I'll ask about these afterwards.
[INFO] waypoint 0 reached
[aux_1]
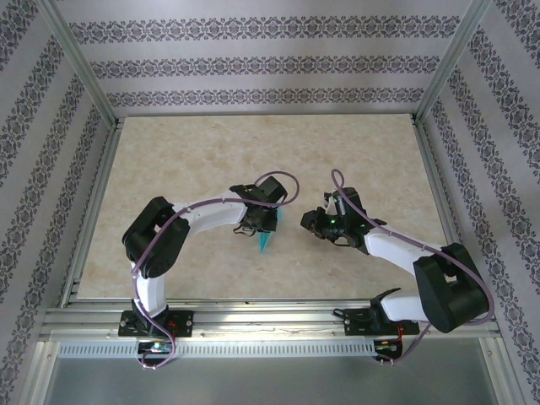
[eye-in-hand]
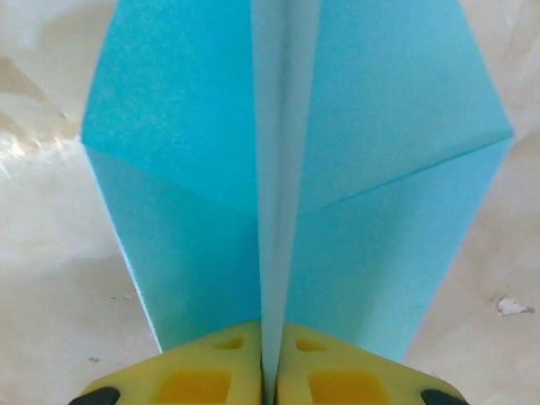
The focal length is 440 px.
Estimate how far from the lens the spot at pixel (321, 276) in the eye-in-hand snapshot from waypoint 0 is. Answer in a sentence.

The camera is 9.0 centimetres from the spot at pixel (321, 276) in the eye-in-hand snapshot from waypoint 0.

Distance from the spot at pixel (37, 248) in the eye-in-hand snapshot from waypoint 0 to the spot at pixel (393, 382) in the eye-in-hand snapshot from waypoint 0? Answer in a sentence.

It's about 8.4 centimetres.

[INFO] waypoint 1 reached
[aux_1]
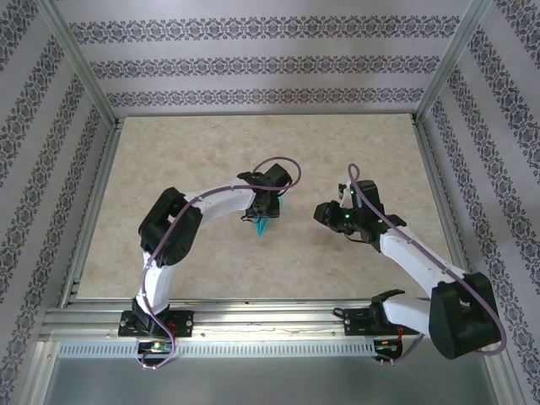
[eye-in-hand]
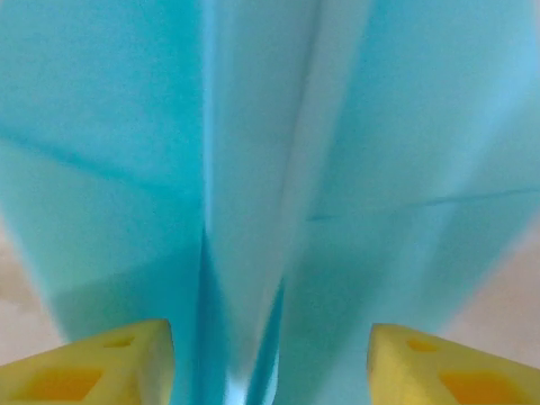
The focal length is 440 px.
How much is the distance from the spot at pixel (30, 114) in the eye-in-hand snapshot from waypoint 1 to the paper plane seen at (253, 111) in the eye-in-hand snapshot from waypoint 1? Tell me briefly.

approx 5.1 centimetres

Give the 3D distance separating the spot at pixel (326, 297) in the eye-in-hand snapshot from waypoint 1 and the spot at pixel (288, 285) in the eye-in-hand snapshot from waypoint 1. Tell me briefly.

Just about 1.0 centimetres.

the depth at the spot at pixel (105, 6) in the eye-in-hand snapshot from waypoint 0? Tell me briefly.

Depth: 9.4 centimetres.

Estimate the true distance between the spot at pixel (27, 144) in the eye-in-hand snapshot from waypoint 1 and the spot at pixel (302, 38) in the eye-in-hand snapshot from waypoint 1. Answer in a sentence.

The distance is about 6.8 centimetres.

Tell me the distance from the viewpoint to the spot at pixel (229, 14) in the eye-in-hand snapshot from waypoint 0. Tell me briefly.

8.0 centimetres, roughly.

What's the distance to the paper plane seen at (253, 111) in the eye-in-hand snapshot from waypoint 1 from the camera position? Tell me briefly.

10.2 centimetres, roughly.

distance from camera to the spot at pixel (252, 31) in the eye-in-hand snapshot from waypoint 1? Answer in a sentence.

Its depth is about 9.8 centimetres.

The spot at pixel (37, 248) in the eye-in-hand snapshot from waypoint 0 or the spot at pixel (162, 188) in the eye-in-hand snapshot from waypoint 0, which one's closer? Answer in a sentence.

The spot at pixel (162, 188) in the eye-in-hand snapshot from waypoint 0 is in front.

